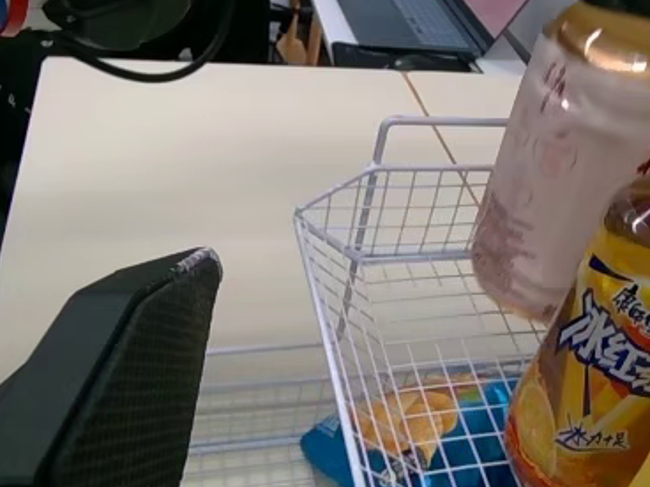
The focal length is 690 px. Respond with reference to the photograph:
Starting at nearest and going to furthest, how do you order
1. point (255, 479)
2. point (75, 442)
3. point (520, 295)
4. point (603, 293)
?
point (75, 442), point (603, 293), point (520, 295), point (255, 479)

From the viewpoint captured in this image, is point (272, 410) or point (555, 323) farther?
point (272, 410)

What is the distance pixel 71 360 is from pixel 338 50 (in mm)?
1068

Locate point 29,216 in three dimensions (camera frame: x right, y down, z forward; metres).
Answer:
(-0.222, -0.021, 0.550)

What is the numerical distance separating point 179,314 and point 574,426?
0.574ft

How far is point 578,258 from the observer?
251 millimetres

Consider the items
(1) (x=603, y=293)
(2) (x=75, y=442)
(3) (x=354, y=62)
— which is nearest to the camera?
(2) (x=75, y=442)

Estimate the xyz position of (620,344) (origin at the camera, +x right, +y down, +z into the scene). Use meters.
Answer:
(0.087, 0.030, 0.197)

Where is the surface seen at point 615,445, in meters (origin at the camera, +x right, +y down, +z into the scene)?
(0.092, 0.064, 0.213)

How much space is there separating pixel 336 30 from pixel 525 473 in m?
0.984

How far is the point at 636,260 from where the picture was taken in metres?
0.187

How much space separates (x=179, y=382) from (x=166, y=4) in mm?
282

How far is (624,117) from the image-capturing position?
212 mm

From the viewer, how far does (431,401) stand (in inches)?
13.24

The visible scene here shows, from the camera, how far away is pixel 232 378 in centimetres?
45.2

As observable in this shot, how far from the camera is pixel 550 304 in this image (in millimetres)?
268

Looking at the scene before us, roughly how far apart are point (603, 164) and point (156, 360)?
0.618 feet

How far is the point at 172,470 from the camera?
87mm

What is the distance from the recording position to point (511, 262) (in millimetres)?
271

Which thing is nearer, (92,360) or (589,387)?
(92,360)

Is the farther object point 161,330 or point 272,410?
point 272,410

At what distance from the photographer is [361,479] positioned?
220 mm

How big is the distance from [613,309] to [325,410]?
0.268 m
